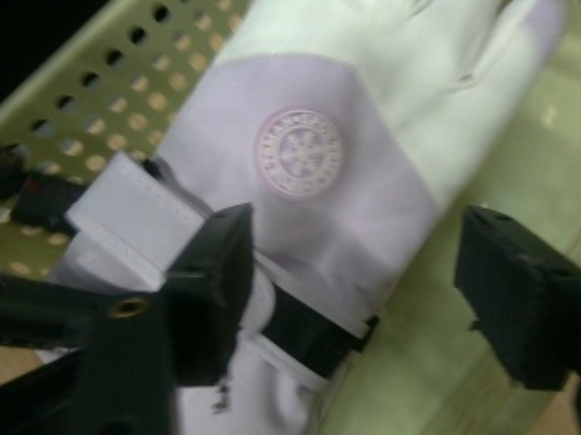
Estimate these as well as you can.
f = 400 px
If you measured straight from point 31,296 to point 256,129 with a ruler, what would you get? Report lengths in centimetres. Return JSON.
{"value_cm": 8}
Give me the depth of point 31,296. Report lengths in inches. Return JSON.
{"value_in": 5}
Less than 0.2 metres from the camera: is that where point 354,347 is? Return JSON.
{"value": true}
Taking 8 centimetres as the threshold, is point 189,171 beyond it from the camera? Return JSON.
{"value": true}
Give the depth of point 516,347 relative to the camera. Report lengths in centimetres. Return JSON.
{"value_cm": 7}
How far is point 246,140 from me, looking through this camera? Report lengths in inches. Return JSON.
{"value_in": 5}
